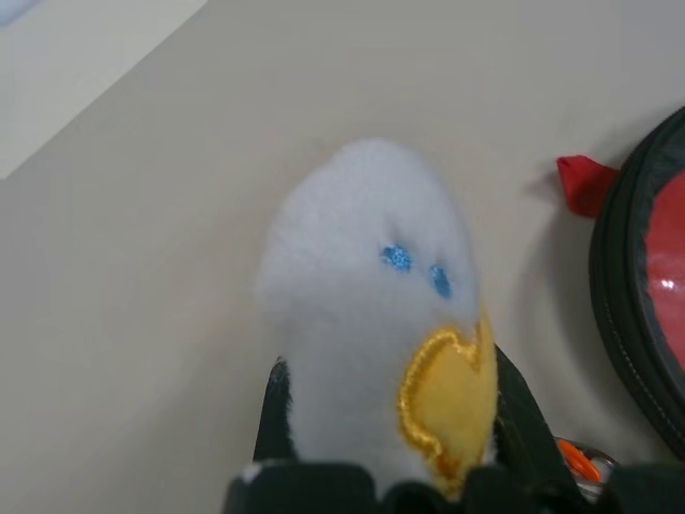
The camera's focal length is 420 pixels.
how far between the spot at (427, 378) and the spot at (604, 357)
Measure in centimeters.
11.7 cm.

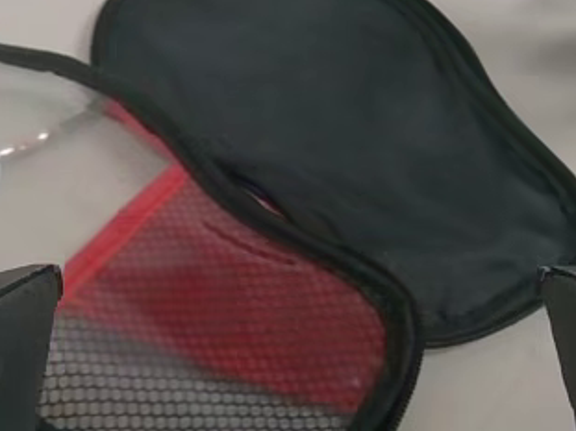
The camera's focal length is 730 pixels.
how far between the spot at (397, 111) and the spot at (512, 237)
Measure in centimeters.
8.2 cm.

